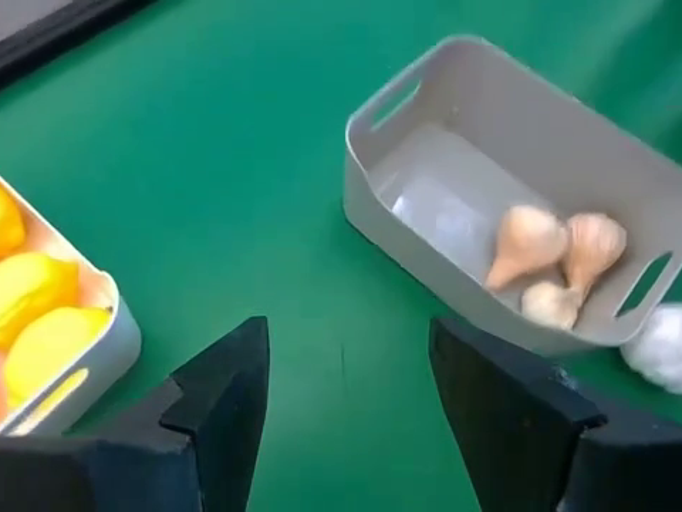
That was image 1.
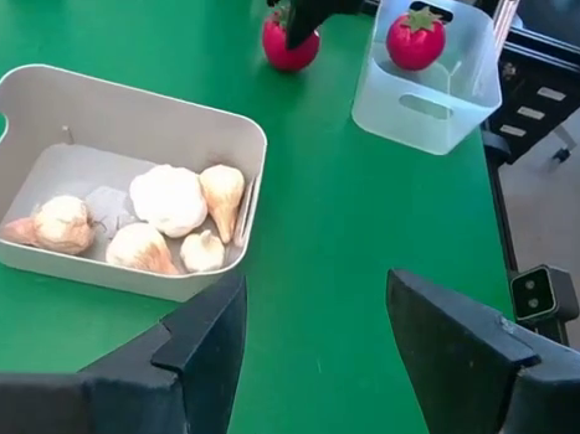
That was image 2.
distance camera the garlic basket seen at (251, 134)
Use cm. 32.5
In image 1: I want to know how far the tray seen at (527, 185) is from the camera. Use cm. 37.6
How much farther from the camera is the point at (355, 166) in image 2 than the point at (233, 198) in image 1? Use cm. 9.4
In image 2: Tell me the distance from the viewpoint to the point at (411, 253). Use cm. 39.3
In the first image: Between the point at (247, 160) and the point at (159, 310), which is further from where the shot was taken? point at (247, 160)
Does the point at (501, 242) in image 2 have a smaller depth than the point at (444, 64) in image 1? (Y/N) N
